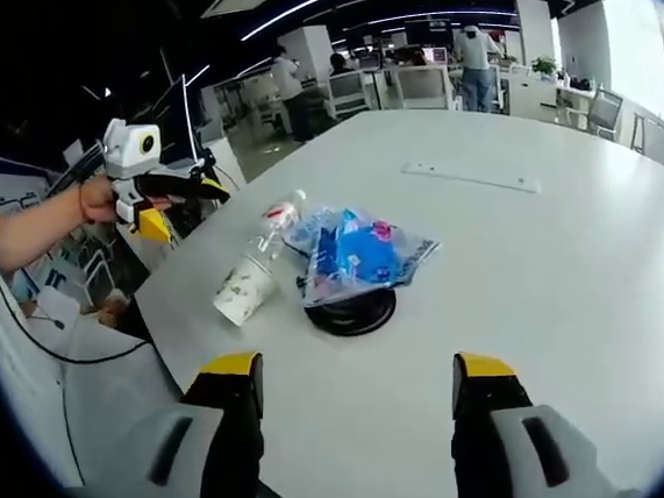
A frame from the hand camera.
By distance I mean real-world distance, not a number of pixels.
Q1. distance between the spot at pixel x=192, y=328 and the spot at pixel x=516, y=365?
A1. As the crow flies, the spot at pixel x=192, y=328 to the spot at pixel x=516, y=365 is 0.44m.

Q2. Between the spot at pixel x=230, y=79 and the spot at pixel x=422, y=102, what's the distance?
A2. The spot at pixel x=422, y=102 lies at a distance from the spot at pixel x=230, y=79 of about 4.81m.

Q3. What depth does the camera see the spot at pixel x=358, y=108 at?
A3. The spot at pixel x=358, y=108 lies at roughly 2.58m from the camera.

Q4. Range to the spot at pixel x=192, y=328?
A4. In this image, the depth of the spot at pixel x=192, y=328 is roughly 0.33m.

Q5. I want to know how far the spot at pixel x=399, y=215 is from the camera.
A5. Relative to the camera, the spot at pixel x=399, y=215 sits at a depth of 0.39m.

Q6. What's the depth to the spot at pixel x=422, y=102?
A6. The distance between the camera and the spot at pixel x=422, y=102 comes out to 1.65m.

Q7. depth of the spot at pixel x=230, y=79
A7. By my estimate, the spot at pixel x=230, y=79 is 4.25m from the camera.

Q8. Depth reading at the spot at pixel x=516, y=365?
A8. In camera coordinates, the spot at pixel x=516, y=365 has a depth of 0.17m.

